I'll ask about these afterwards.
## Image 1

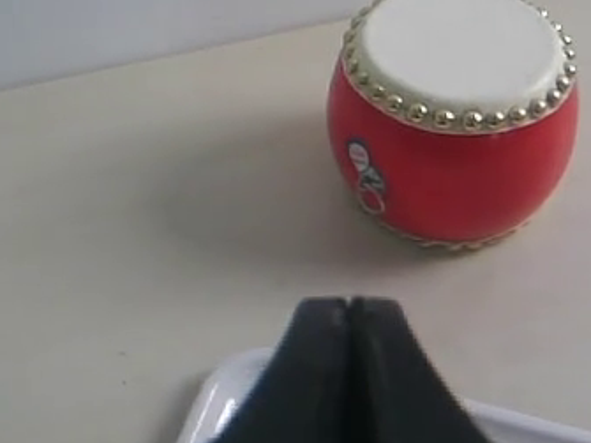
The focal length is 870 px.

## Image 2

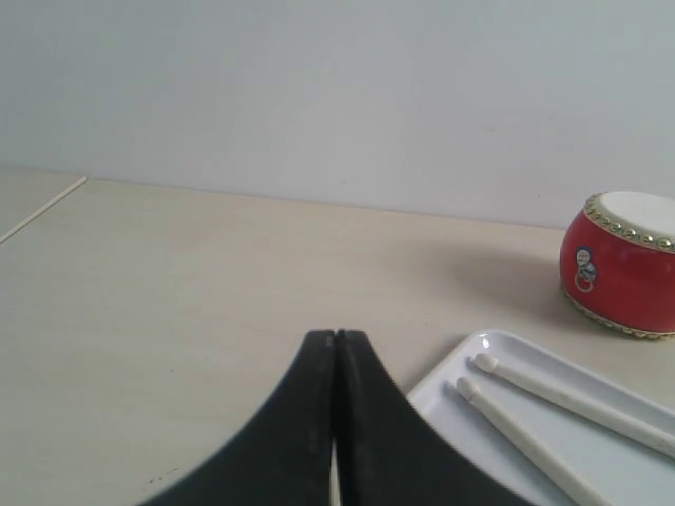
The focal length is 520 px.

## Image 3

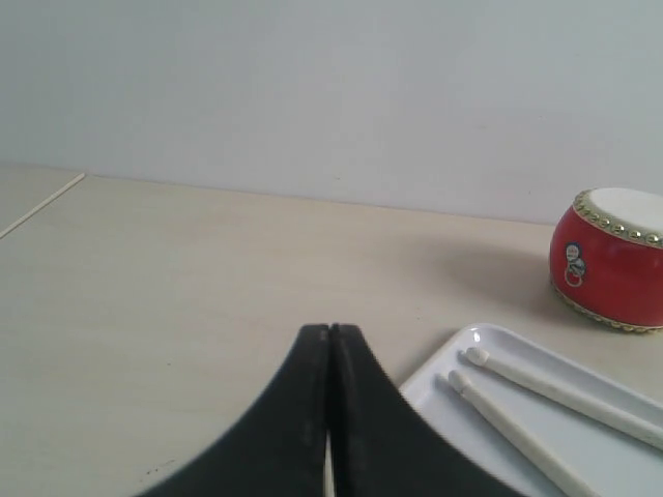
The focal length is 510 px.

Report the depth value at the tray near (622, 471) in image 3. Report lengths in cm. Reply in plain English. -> By my estimate, the tray near (622, 471) in image 3 is 34.6 centimetres from the camera.
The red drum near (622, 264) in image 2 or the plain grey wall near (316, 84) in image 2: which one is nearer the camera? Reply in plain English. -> Between the plain grey wall near (316, 84) in image 2 and the red drum near (622, 264) in image 2, the nearer to the camera turns out to be the red drum.
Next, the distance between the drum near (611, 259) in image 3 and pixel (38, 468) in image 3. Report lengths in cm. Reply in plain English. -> The 3D distance between the drum near (611, 259) in image 3 and pixel (38, 468) in image 3 comes to 47.1 centimetres.
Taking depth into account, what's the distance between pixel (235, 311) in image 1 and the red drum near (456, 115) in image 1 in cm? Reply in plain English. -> The real-world distance between pixel (235, 311) in image 1 and the red drum near (456, 115) in image 1 is approximately 15.6 centimetres.
